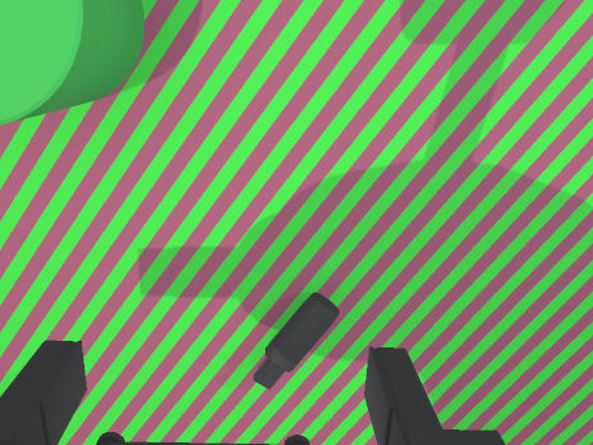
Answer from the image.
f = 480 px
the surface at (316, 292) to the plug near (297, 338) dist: 0.020 m.
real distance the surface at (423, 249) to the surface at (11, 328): 0.171 m.
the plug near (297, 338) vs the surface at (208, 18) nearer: The surface at (208, 18).
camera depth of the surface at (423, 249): 0.197 m.
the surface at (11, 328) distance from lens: 0.193 m.
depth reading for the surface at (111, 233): 0.184 m.
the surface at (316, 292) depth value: 0.199 m.
